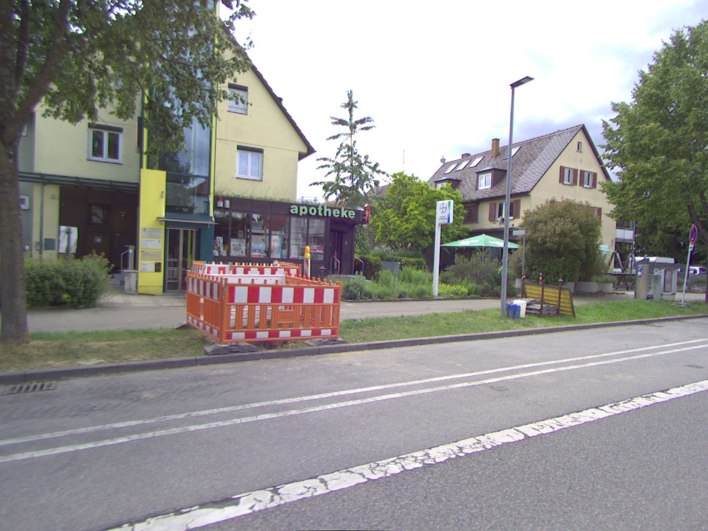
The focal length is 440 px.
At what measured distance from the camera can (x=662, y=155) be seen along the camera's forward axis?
17.1 meters

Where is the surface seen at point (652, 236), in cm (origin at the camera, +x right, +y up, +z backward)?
(3130, 290, -4638)

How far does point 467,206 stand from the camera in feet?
122

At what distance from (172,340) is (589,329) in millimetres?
9550

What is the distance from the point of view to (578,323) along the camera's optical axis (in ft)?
37.3

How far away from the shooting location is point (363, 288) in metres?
14.5

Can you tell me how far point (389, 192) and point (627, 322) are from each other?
23064mm

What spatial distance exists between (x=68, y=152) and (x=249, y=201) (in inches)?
267

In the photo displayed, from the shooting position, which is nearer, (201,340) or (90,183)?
(201,340)

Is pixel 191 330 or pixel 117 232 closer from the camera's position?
pixel 191 330

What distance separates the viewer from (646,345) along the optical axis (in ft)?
29.0

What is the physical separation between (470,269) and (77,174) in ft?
48.6

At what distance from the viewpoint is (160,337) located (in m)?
7.10

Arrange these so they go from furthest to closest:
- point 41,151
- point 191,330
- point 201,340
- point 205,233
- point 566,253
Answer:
point 566,253 → point 41,151 → point 205,233 → point 191,330 → point 201,340

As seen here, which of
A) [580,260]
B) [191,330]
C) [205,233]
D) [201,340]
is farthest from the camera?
[580,260]

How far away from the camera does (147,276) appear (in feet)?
45.1

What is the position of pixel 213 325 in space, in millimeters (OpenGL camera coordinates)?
(-2259, -932, -6930)

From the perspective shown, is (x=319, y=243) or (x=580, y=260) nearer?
(x=319, y=243)

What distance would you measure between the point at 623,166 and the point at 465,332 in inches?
521

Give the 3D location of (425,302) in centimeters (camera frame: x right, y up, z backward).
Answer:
(225, -113, -1390)

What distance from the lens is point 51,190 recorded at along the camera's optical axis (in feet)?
52.1

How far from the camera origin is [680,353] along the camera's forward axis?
8082 millimetres

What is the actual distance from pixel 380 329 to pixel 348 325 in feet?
2.22
